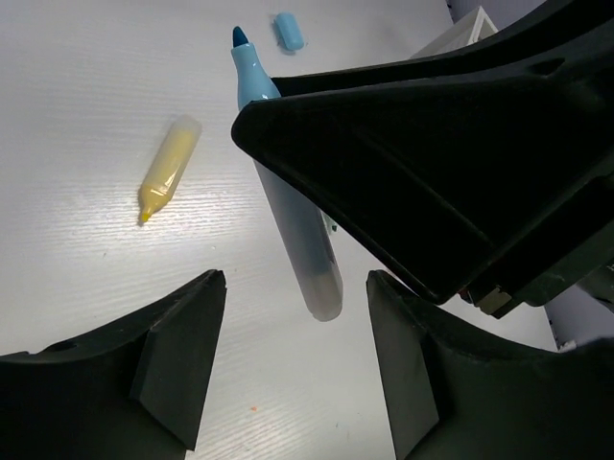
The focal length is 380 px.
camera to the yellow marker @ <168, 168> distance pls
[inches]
11.9 in.
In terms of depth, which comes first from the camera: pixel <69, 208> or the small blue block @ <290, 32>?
Pixel <69, 208>.
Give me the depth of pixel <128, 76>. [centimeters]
31.0 cm.
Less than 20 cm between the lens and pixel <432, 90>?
Yes.
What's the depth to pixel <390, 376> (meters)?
0.106 m.
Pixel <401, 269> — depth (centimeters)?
11.1 cm.
